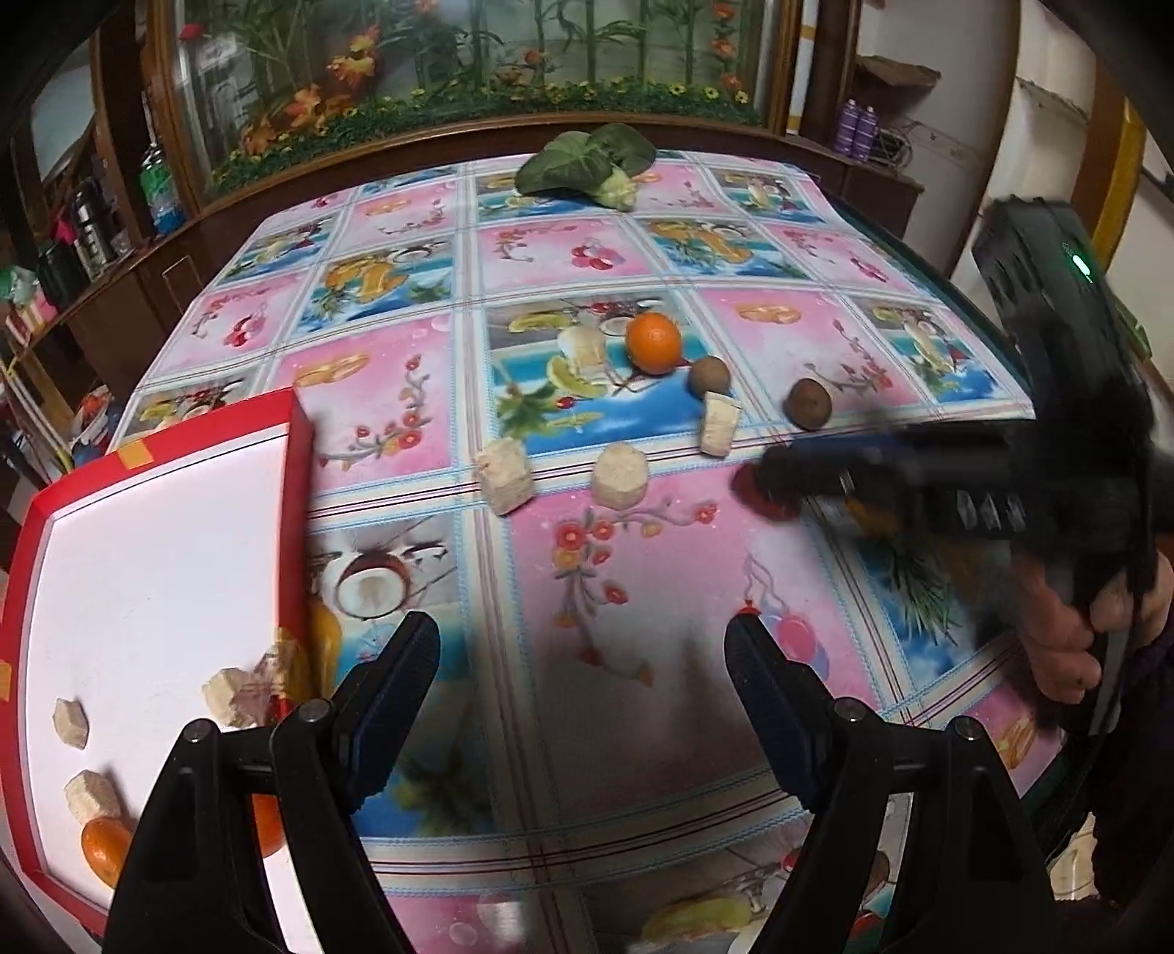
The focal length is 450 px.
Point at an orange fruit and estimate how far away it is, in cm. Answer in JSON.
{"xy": [654, 336], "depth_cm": 21.1}
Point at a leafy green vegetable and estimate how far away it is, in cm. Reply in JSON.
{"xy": [629, 150], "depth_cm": 36.3}
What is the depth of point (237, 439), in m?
0.190
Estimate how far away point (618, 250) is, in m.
0.319
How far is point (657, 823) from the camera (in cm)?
11.6
